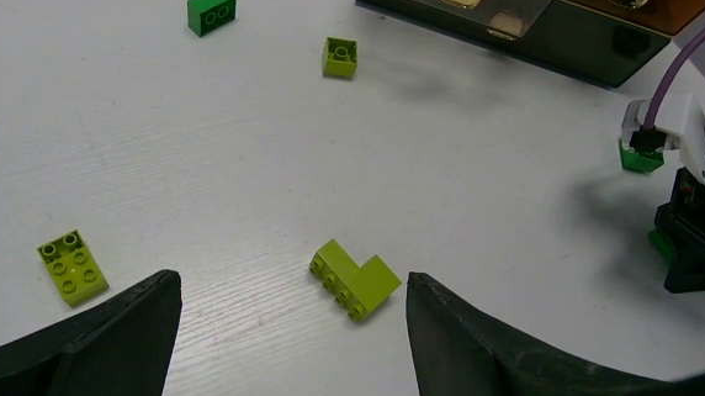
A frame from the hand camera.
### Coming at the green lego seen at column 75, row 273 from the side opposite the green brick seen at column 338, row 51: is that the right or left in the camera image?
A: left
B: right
A

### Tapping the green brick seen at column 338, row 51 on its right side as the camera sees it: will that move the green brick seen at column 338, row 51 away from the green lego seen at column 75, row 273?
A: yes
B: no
B

